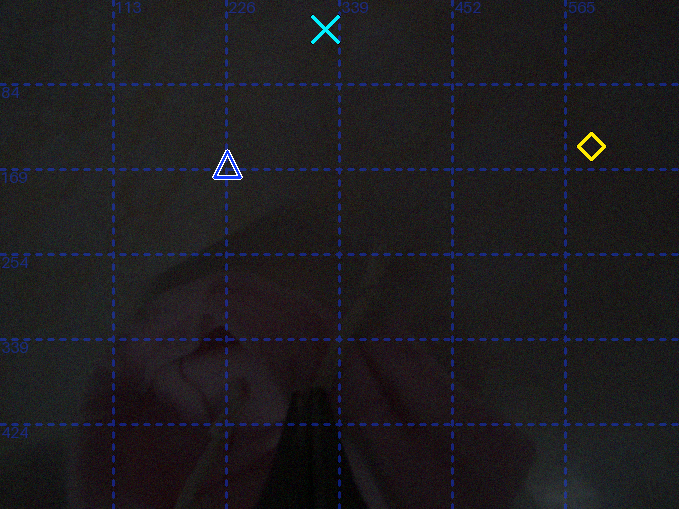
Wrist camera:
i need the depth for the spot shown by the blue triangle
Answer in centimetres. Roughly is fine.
13cm or so.
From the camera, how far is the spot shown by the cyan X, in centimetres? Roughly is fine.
12cm, roughly.
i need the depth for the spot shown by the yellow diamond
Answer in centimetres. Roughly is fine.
The spot shown by the yellow diamond sits about 10cm away.
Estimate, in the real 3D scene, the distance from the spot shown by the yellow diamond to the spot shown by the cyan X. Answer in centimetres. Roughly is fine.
Straight line: 11cm.
